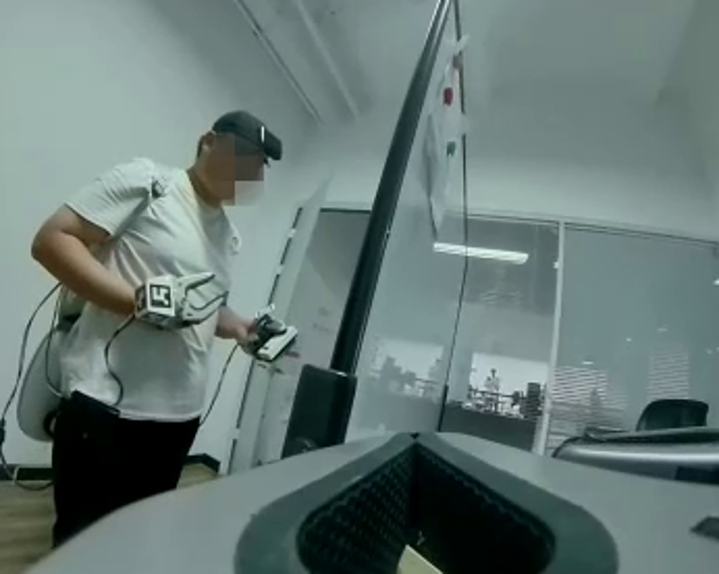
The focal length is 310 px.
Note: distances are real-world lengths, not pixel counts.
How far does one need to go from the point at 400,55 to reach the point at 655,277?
2610 mm

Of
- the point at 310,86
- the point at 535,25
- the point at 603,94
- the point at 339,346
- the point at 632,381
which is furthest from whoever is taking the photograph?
the point at 310,86

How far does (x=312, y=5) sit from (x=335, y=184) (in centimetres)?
147.1

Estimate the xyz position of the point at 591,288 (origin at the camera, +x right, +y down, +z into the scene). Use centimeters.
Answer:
(147.6, 1.3, 166.6)

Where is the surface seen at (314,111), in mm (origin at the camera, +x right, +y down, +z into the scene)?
(-464, -1650, 2756)

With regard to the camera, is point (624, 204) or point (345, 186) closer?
point (624, 204)

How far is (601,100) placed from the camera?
1.866 meters

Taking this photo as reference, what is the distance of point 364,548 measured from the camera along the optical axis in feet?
0.228

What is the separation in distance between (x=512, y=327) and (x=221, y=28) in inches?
114.59

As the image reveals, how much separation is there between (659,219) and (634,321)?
791mm

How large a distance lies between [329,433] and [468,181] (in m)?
2.330

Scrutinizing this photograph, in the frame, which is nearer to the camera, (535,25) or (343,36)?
(535,25)

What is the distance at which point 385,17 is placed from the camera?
1.947 meters

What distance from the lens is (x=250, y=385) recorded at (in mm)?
2386

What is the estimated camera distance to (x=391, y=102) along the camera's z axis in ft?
8.937

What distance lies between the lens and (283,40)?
7.044 feet

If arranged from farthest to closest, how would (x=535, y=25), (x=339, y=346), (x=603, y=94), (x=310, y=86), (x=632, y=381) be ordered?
1. (x=310, y=86)
2. (x=603, y=94)
3. (x=535, y=25)
4. (x=632, y=381)
5. (x=339, y=346)

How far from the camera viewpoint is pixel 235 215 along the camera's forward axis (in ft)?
7.703

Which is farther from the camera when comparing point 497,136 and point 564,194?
point 497,136

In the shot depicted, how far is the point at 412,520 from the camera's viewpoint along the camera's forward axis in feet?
0.292

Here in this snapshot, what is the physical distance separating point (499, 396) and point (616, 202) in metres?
1.594

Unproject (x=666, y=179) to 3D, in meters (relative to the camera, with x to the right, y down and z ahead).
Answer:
(2.238, -0.811, 1.573)

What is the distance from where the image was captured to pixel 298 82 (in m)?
2.470
